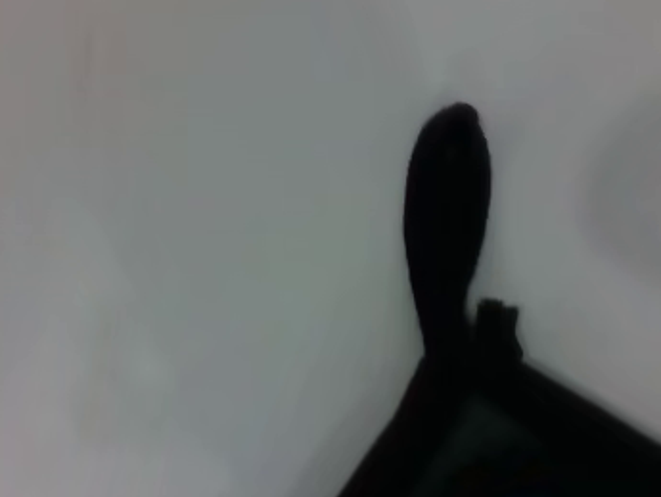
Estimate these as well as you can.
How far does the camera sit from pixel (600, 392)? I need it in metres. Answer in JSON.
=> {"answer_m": 0.199}
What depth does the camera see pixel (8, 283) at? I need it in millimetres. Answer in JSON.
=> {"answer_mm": 197}
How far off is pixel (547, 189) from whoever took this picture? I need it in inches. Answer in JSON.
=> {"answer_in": 8.0}
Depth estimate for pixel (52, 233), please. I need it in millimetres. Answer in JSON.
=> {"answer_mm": 199}
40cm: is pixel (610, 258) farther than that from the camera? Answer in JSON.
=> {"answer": false}
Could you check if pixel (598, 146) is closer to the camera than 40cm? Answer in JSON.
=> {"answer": true}
